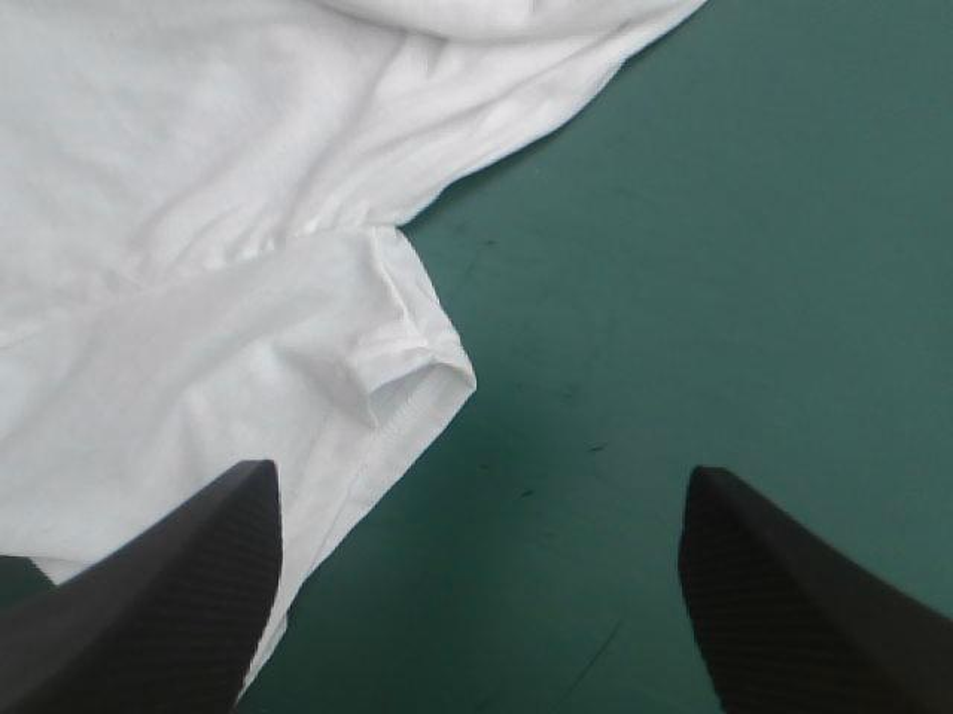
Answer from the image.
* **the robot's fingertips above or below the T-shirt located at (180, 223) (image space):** below
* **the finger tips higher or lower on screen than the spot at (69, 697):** higher
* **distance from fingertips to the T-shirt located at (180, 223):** 20 centimeters
